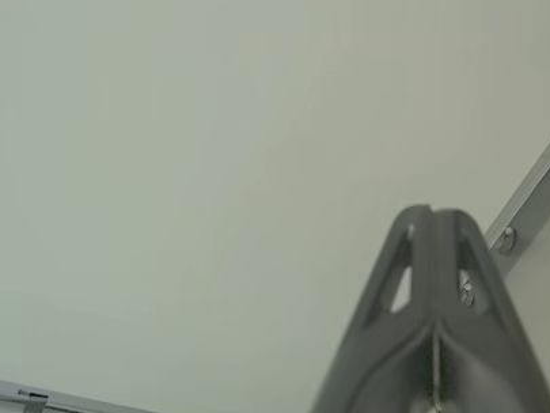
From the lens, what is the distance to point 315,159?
0.723m

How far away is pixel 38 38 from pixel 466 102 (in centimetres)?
41.7

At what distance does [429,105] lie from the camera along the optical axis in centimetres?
68.5

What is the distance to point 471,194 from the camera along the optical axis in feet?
2.463

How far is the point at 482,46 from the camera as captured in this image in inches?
25.42

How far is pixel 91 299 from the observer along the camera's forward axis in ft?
2.717

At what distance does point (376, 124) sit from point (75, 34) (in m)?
0.300

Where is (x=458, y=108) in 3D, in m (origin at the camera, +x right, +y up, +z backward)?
(0.195, 0.104, -0.686)

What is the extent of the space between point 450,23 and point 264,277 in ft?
1.213

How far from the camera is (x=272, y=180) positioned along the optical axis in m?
0.737

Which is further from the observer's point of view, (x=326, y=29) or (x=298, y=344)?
(x=298, y=344)

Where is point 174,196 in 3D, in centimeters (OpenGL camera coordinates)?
(-10.3, 1.1, -74.8)

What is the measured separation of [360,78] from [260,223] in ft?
0.677

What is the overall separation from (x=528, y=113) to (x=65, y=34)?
46.8cm

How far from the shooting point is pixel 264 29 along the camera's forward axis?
0.642 m

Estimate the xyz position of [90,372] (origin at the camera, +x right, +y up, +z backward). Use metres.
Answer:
(-0.222, -0.205, -0.894)

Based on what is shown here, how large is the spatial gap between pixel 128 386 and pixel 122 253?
213 millimetres

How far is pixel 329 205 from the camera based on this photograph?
0.757 metres

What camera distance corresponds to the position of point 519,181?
73.9 cm

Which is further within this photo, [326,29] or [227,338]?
[227,338]
